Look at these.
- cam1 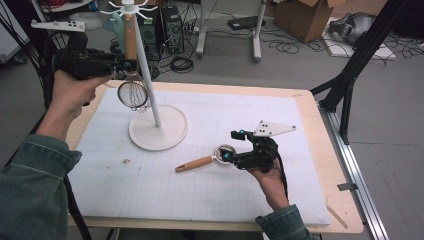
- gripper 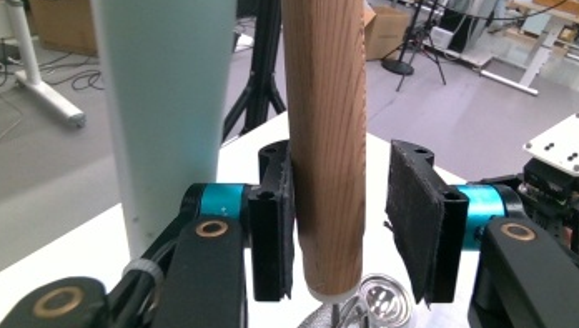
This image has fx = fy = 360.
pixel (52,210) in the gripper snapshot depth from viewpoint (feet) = 4.1
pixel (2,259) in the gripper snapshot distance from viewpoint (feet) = 3.6
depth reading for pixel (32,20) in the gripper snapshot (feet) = 6.9
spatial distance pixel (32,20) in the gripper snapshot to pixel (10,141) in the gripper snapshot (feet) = 3.3
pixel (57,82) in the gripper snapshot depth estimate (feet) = 6.2
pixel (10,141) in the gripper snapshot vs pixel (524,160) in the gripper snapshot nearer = pixel (10,141) in the gripper snapshot
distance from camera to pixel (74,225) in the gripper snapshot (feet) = 4.0
